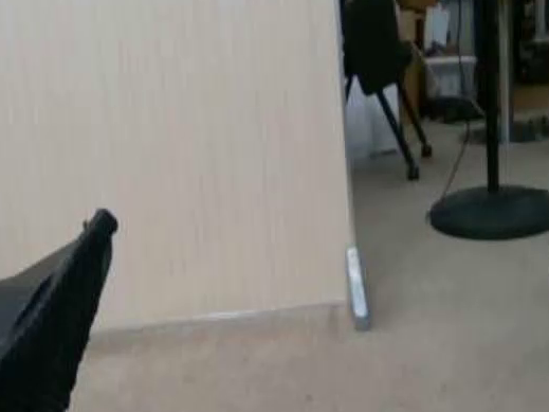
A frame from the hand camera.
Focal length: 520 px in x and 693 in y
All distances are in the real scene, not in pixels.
### How much is the distance from the point at (72, 148) to the point at (519, 201)?
About 1.27 m, straight-line.

### In this picture, how far from the camera is the point at (361, 157)?
Somewhere near 2.68 m.

### If I'm looking through this camera, how far away is the point at (519, 201)?
The camera is 1.56 m from the point at (519, 201).

### Find the distance between the point at (72, 343) and the camera.
Estimated at 0.10 m.

